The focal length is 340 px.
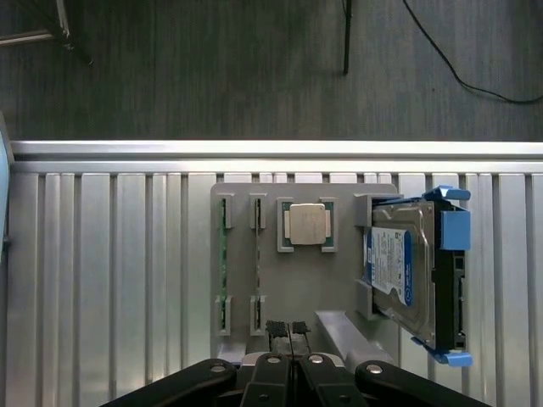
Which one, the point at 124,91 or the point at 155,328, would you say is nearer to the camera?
the point at 155,328

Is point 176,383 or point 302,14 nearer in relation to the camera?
point 176,383

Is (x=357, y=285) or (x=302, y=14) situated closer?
(x=357, y=285)

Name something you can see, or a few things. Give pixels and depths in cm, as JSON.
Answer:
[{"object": "grey holder", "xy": [305, 287], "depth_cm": 36.7}, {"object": "hard drive", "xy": [407, 275], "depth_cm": 26.0}, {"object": "square processor chip", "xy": [305, 225], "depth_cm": 35.5}]

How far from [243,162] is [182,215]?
0.297ft

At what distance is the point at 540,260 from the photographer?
15.25 inches

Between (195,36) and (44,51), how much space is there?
0.55 m

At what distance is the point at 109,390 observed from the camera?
36.4 centimetres

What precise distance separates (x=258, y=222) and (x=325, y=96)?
101.4 centimetres

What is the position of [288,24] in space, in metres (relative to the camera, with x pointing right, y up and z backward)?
(0.065, 0.688, -1.245)

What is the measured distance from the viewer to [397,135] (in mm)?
1249

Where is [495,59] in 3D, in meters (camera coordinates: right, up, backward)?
(0.875, 0.577, -1.289)

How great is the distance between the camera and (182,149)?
0.38 m

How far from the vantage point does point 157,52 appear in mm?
1212

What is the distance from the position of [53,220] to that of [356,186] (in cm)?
34.0

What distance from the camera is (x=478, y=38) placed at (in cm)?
129.1

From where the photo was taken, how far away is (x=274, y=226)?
14.44 inches

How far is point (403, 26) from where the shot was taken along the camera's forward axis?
4.175 feet
